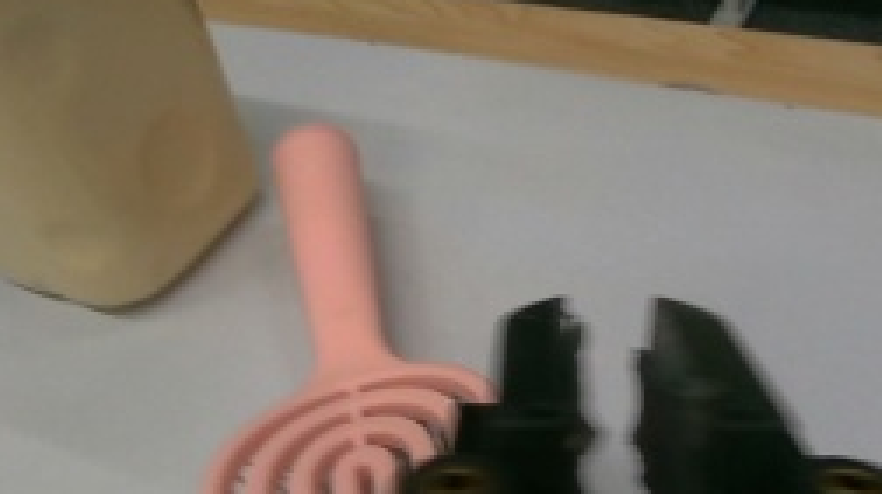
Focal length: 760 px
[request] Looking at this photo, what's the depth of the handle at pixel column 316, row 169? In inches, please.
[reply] The handle at pixel column 316, row 169 sits about 9.8 in away.
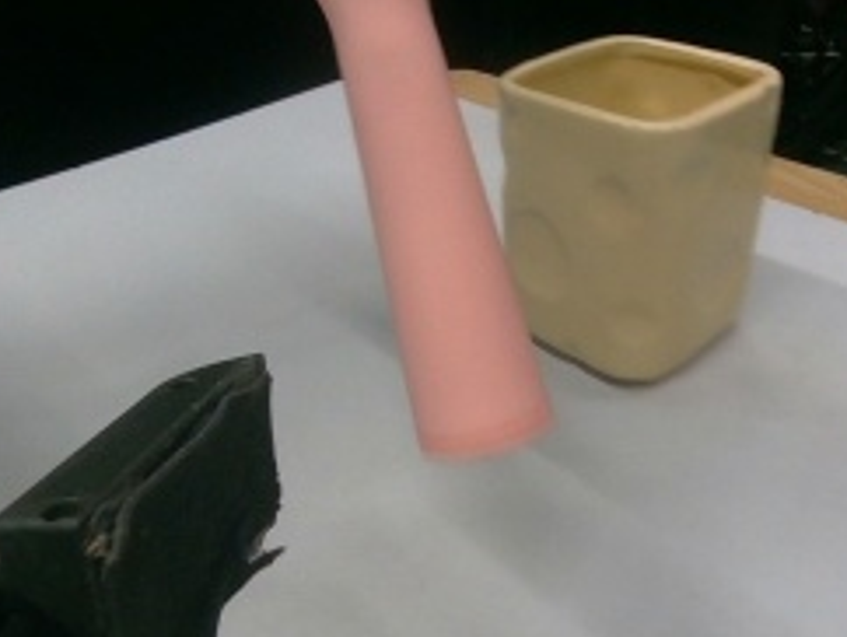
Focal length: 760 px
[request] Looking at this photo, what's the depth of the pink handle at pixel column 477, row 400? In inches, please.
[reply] The pink handle at pixel column 477, row 400 sits about 5.9 in away.
